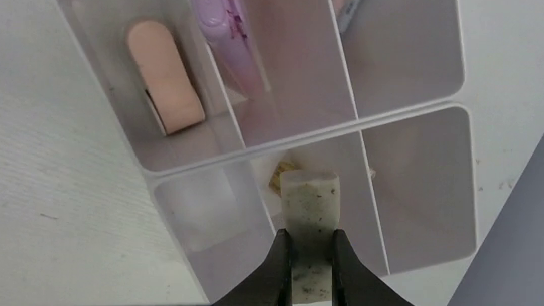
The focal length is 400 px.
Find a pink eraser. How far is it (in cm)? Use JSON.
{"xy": [165, 83], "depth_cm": 20.9}
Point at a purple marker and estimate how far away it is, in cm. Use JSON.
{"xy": [226, 28], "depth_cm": 15.1}
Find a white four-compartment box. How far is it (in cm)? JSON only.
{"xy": [411, 113], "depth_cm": 18.0}
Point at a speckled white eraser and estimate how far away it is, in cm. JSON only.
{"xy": [310, 196], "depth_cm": 13.4}
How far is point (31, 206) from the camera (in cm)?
23.4
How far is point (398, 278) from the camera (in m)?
0.404
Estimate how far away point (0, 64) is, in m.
0.207
